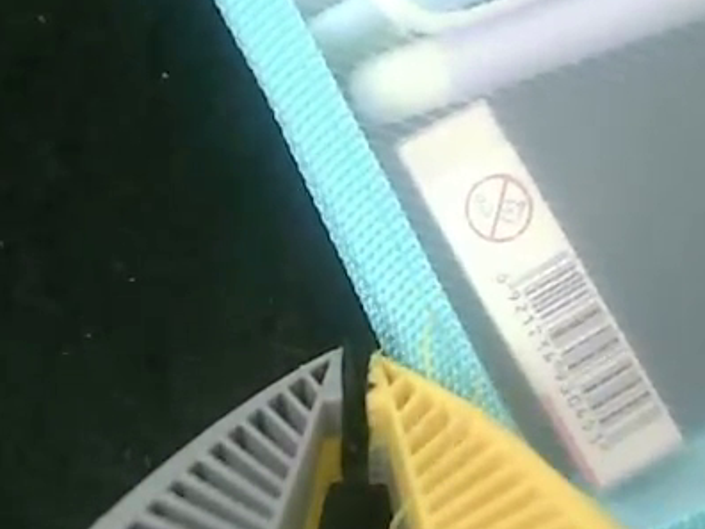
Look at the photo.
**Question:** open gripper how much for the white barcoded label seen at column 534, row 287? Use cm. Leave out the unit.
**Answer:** 2.0

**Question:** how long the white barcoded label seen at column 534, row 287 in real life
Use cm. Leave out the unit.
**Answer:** 7.6

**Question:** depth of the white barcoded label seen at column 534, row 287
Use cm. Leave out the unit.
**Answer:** 15.5

